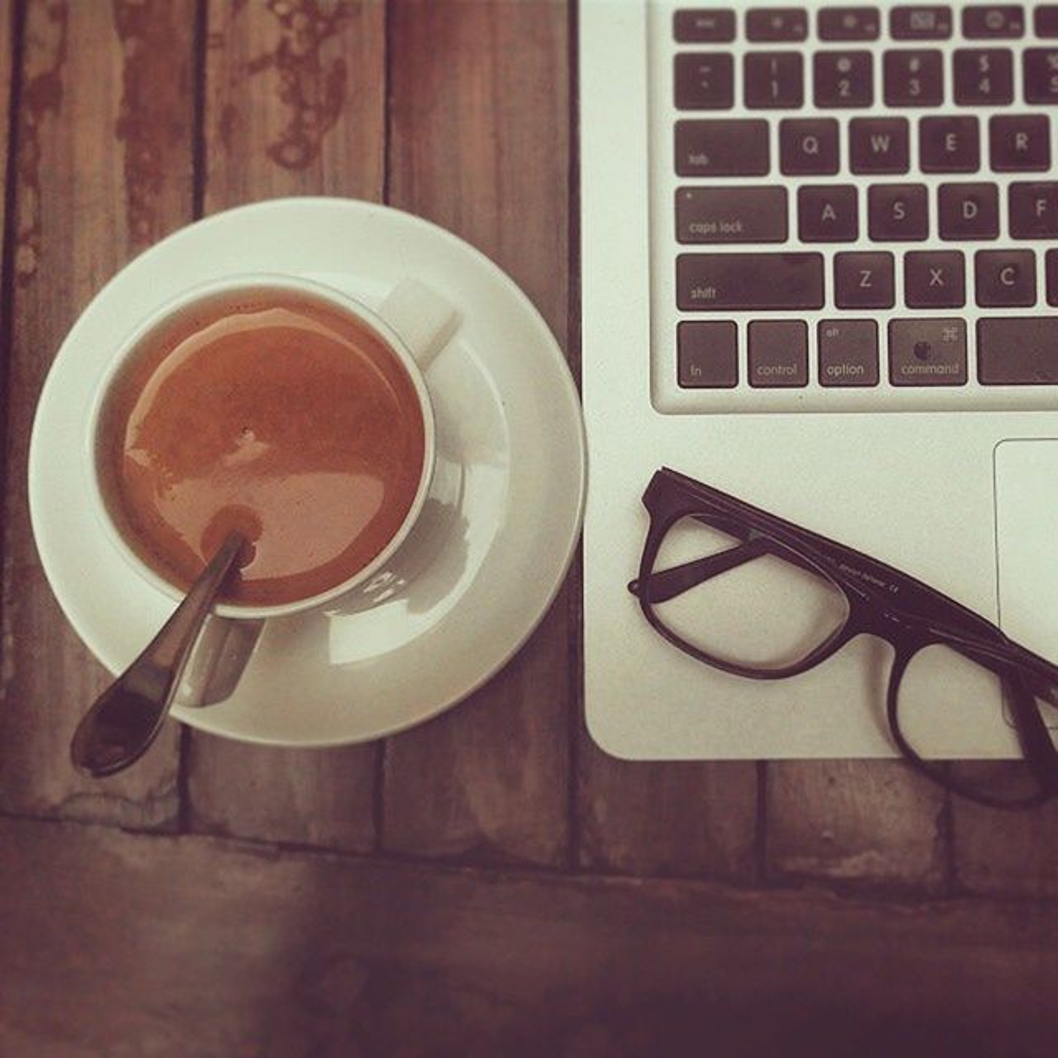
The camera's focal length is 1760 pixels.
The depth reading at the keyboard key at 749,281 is 480 millimeters.
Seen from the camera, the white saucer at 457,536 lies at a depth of 479 millimeters.
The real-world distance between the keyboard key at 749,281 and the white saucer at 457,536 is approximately 106 millimeters.
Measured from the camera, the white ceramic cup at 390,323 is 459 millimeters away.
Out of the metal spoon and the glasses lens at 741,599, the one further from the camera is the glasses lens.
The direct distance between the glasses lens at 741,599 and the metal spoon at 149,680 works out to 164 millimeters.
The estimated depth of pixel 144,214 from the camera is 516 millimeters.
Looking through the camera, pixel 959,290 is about 479 millimeters away.
